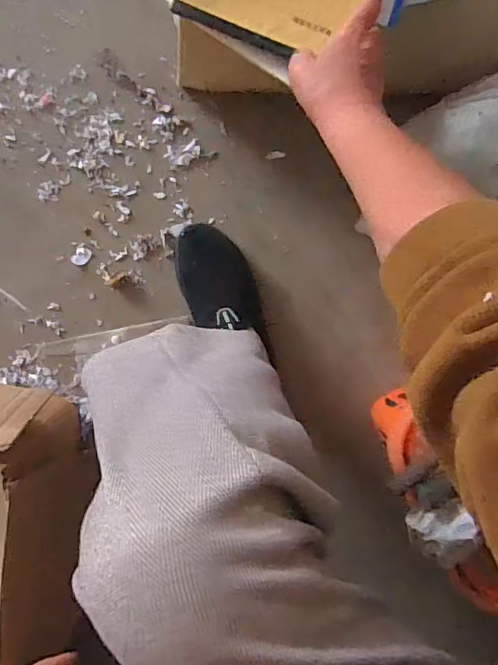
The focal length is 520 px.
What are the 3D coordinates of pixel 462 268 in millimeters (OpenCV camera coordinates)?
(113, -36, 290)

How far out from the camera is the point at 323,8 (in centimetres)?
47.7

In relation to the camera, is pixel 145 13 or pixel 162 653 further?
pixel 145 13

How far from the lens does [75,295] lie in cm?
68.9

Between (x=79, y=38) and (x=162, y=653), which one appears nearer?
(x=162, y=653)

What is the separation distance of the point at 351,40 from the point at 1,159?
48.7cm

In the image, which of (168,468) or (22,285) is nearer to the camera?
(168,468)

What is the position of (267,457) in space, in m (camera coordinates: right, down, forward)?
(0.009, 0.070, 0.314)

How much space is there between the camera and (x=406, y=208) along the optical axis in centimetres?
34.2

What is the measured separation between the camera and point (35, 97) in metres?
0.662

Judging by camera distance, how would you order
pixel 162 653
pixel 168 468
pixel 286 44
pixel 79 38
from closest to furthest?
pixel 162 653, pixel 168 468, pixel 286 44, pixel 79 38

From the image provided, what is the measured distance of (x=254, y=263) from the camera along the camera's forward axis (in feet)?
2.323

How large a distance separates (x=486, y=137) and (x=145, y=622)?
522 mm

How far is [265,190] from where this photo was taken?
27.89 inches

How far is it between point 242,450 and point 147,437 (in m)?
0.059

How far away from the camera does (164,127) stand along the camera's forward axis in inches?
26.94

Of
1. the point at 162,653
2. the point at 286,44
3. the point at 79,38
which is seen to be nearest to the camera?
the point at 162,653

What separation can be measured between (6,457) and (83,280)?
1.011 ft

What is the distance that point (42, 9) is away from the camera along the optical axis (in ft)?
2.156

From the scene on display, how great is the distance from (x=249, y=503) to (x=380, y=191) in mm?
220

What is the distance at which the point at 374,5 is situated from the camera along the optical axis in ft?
1.378

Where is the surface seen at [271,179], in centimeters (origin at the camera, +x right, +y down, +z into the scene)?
(3.1, -21.3, 70.8)

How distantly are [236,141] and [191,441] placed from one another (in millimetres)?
505
